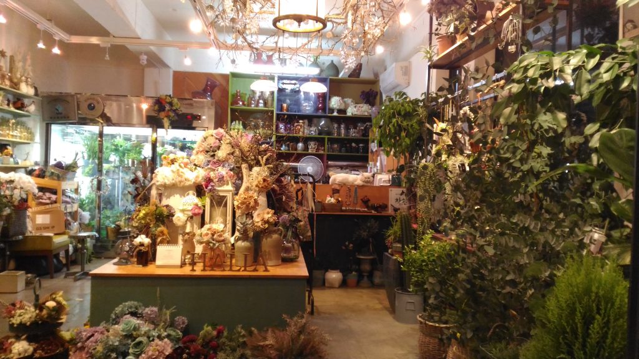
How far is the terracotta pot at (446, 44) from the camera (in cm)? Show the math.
Opposite edges: (442, 35), (442, 53)
Actual size ≈ 15.5 cm
Apparent size = 53 − 35 = 18 px
Focal length ≈ 480 px
Distance = focal length × actual size ÷ apparent size = 480 × 15.5 ÷ 18 = 413.3 cm
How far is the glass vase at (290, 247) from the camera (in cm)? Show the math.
Opposite edges: (290, 232), (290, 261)
Actual size ≈ 19.0 cm
Apparent size = 261 − 232 = 29 px
Distance = focal length × actual size ÷ apparent size = 480 × 19.0 ÷ 29 = 314.5 cm
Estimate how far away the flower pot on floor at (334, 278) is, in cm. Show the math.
Opposite edges: (334, 269), (334, 288)
Actual size ≈ 22.8 cm
Apparent size = 288 − 269 = 19 px
Distance = focal length × actual size ÷ apparent size = 480 × 22.8 ÷ 19 = 576.0 cm
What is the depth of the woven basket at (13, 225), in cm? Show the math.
Opposite edges: (14, 209), (14, 238)
Actual size ≈ 33.5 cm
Apparent size = 238 − 209 = 29 px
Distance = focal length × actual size ÷ apparent size = 480 × 33.5 ÷ 29 = 554.5 cm
